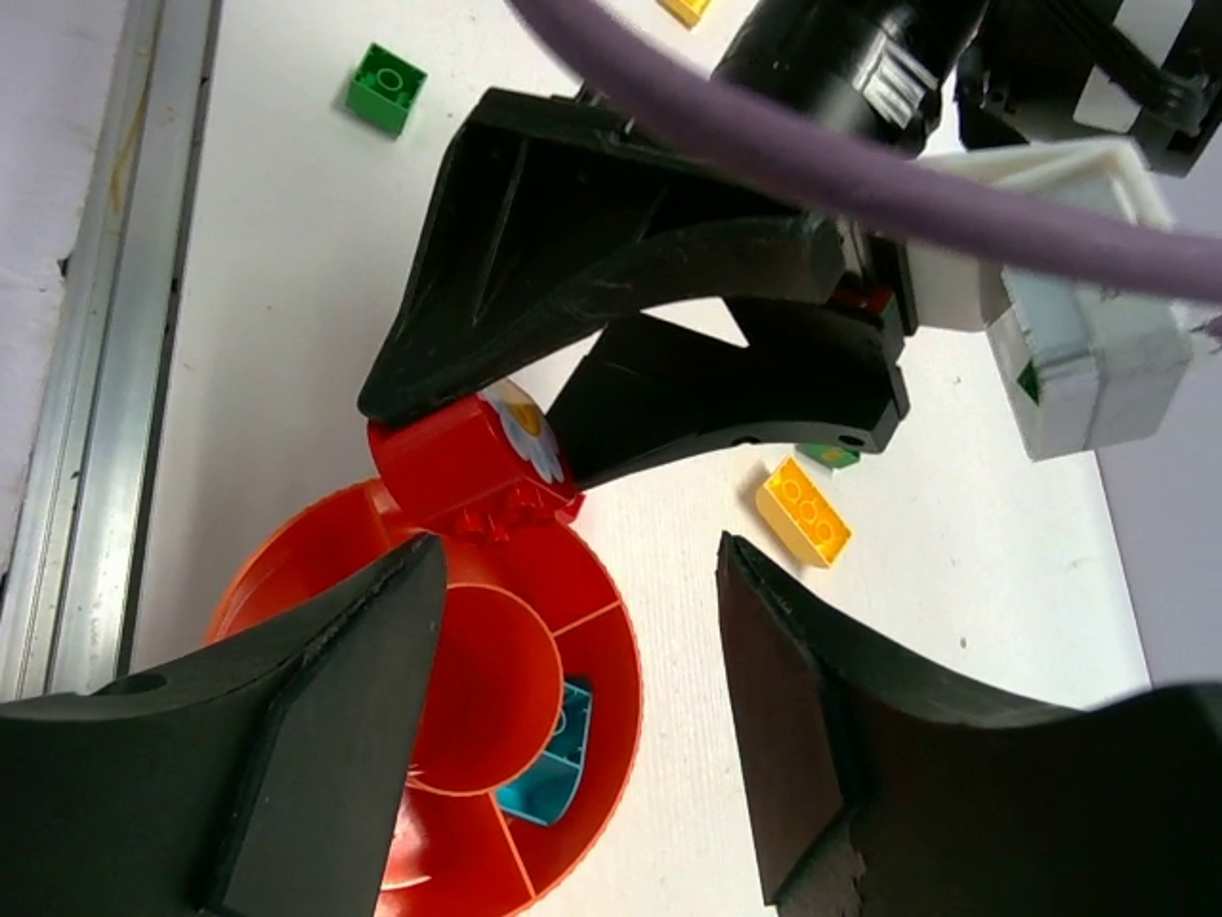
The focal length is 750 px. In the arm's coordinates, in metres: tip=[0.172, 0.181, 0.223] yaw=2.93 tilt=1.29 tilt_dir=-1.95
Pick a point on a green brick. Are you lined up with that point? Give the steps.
Green brick: at (384, 86)
Going straight down, the gripper lands at: (359, 657)
Offset right in the image ≈ -0.028 m, after correcting for the viewing angle (in raw pixels, the point is right of the landing spot)
Offset up in the image ≈ 0.287 m
Image right, in the arm's axes = (cos(yaw), sin(yaw)) = (cos(2.93), sin(2.93)) = (-0.978, 0.210)
Image up, in the arm's axes = (-sin(yaw), cos(yaw)) = (-0.210, -0.978)
Move = offset right · image right + offset up · image up = -0.028 · (-0.978, 0.210) + 0.287 · (-0.210, -0.978) = (-0.033, -0.287) m
New position = tip + move = (0.172, 0.181) + (-0.033, -0.287) = (0.139, -0.106) m
Length of the move = √((-0.033)² + (-0.287)²) = 0.289 m
Lined up (within 0.02 m)? 0.289 ≥ 0.02, so no
